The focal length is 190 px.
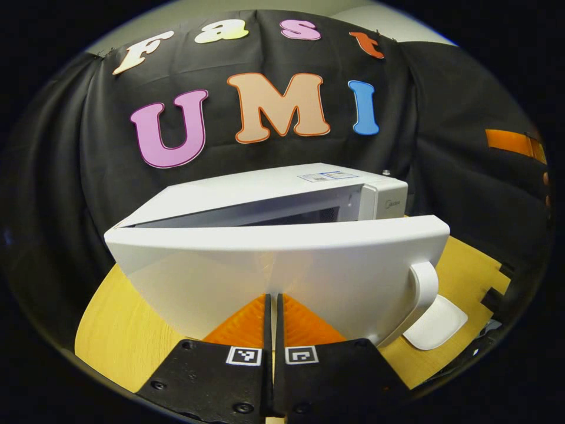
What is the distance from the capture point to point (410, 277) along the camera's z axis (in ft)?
0.415

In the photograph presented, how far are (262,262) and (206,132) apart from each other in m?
0.564

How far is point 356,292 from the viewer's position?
136 mm

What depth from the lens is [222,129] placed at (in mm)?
529

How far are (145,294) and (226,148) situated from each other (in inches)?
20.67

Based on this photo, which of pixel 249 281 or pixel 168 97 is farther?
pixel 168 97

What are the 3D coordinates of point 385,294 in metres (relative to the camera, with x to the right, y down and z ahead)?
(0.096, 0.084, 0.138)

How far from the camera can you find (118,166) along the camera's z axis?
1.536 ft

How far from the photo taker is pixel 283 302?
0.403ft

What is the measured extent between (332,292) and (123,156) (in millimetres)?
753

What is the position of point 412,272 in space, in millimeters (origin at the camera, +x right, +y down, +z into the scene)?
(109, 56, 121)

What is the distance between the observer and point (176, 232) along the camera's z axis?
13.0 cm

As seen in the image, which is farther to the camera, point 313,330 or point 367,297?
point 367,297

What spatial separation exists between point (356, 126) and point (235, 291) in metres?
0.736

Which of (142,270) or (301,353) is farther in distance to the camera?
(142,270)

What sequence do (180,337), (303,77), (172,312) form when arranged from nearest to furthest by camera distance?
(172,312)
(180,337)
(303,77)

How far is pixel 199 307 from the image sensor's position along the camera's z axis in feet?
0.516

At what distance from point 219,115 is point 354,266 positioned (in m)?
0.607

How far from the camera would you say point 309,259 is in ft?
0.395

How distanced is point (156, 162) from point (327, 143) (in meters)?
0.601

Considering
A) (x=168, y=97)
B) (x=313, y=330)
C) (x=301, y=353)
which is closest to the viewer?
(x=301, y=353)

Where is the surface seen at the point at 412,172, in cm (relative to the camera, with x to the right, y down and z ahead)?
(63.2, -21.8, 73.7)

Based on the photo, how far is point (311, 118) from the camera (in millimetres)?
576
